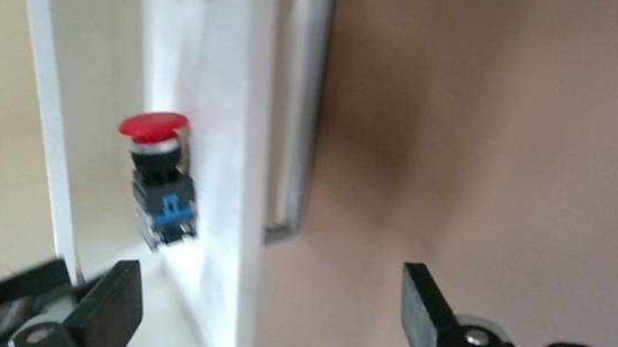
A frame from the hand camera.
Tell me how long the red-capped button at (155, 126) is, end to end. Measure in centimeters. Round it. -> 4 cm
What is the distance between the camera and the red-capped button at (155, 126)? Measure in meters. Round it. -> 0.27 m
